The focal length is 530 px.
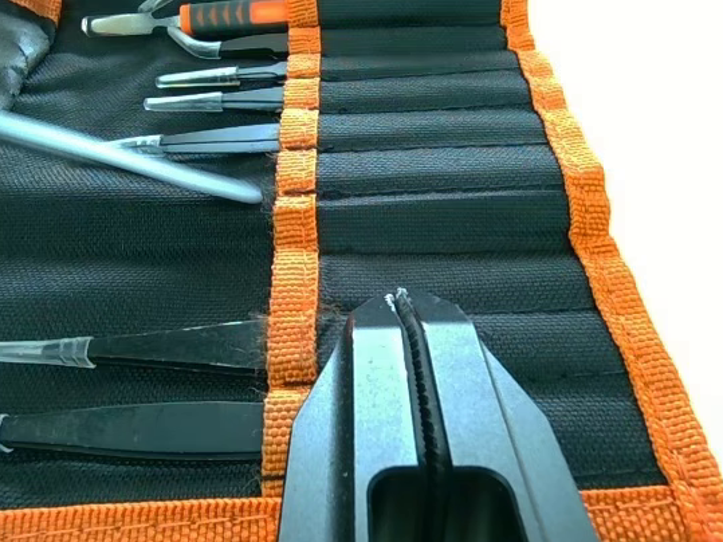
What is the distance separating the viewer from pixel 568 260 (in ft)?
0.396

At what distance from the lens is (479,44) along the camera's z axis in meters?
0.173

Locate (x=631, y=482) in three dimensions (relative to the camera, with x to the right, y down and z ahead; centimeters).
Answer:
(4.7, 3.7, 9.2)

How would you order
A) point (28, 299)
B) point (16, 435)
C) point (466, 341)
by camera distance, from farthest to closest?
1. point (28, 299)
2. point (16, 435)
3. point (466, 341)

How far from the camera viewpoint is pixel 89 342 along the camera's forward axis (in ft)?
0.357

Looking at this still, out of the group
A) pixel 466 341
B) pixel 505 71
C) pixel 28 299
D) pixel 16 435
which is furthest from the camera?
pixel 505 71

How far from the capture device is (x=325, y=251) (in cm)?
12.0

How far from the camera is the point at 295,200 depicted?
124 mm

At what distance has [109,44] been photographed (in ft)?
0.594

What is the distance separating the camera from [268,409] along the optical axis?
97 millimetres

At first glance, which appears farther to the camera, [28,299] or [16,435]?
[28,299]

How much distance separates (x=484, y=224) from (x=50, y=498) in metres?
0.104

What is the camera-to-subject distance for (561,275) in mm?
118

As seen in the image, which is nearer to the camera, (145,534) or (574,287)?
(145,534)

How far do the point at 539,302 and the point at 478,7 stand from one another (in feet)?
0.373

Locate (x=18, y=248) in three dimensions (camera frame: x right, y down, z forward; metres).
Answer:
(-0.086, -0.006, 0.129)

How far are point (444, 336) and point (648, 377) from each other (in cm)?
5.2

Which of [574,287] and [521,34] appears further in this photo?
[521,34]

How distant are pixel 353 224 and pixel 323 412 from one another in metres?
0.063

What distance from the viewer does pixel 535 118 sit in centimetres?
14.5

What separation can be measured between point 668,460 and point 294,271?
8.0 cm

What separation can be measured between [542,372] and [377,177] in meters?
0.058

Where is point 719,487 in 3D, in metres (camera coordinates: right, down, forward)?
(0.061, 0.037, 0.089)
